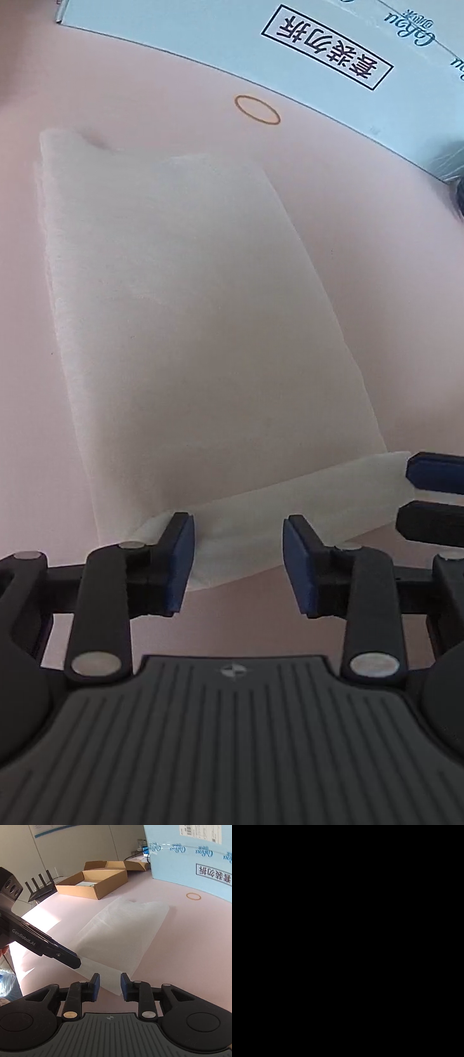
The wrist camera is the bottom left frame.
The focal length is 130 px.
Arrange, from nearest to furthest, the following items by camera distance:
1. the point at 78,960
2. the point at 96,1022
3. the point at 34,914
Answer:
the point at 96,1022 → the point at 78,960 → the point at 34,914

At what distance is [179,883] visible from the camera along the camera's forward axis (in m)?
0.390

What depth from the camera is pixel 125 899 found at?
0.368 metres

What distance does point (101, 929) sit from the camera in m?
0.288

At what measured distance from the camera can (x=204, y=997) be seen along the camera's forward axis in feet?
0.460

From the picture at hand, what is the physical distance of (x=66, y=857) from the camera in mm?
1349

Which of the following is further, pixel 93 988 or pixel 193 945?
pixel 193 945

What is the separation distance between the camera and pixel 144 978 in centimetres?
18.6

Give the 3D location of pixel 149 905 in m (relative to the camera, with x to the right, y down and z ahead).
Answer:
(0.084, -0.088, 0.320)

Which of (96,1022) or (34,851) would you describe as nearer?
(96,1022)

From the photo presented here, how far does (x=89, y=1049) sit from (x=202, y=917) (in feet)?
1.027

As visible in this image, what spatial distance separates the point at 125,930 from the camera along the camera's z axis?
27.0 centimetres

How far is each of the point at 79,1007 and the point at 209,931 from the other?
26.7 cm

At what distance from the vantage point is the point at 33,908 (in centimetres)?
51.3

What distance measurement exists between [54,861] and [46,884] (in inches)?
13.74

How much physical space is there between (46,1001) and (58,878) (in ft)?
5.176

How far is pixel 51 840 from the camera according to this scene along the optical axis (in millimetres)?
1101

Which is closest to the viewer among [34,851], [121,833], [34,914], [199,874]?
[199,874]

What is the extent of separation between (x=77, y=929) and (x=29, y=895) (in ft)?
4.396

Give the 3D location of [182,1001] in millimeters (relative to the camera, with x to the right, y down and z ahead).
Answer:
(41, 36, 68)

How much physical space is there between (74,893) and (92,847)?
1.572 metres

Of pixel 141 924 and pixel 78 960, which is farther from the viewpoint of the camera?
pixel 141 924

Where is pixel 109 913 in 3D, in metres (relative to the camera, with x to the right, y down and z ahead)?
(-0.016, -0.071, 0.332)
